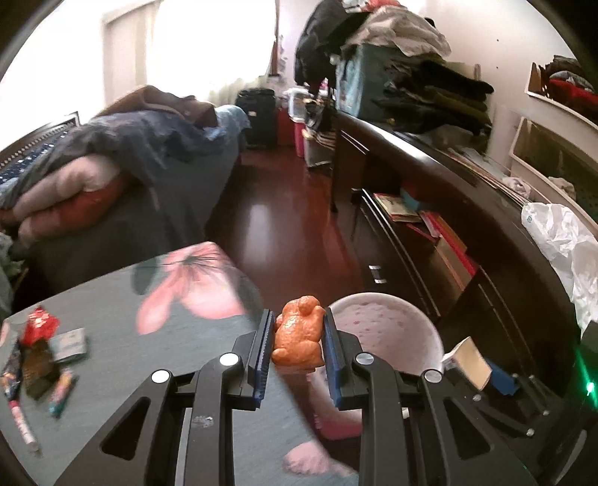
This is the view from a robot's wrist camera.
depth gap the point at 442,86 vs the point at 211,334 (centimetres):
12.4
depth gap the point at 136,175 vs the point at 330,353 (centimetres):
30.8
nearer item, the point at 196,191 vs the point at 456,91:
point at 456,91
